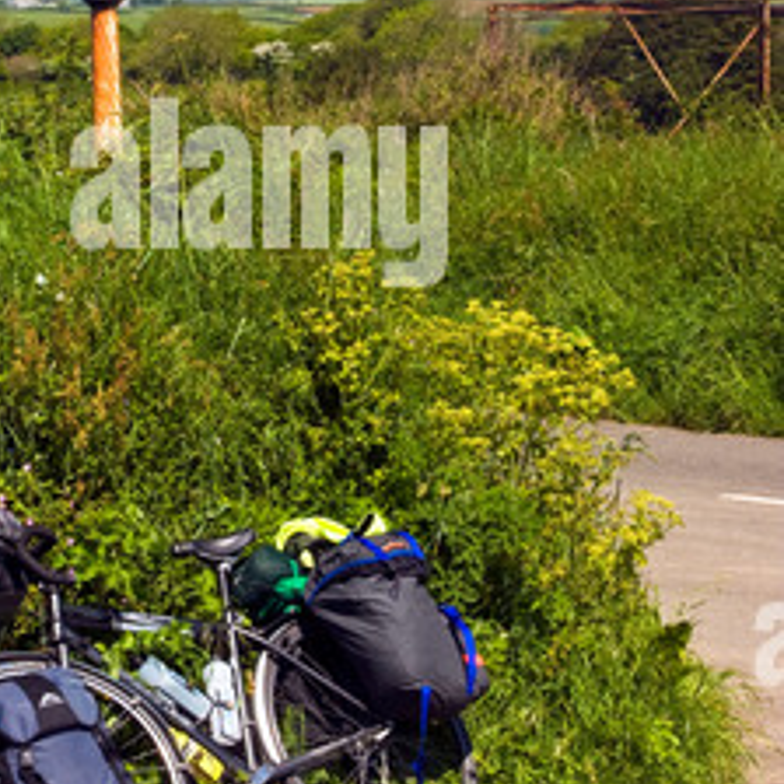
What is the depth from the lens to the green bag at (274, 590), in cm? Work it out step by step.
Opposite edges: (264, 543), (264, 627)
True size across the line of sight: about 24.7 cm
Size in pixels = 627 - 543 = 84 px
Focal length: about 2000 px
Depth = focal length * true size / size in pixels = 2000 * 24.7 / 84 = 588.1 cm
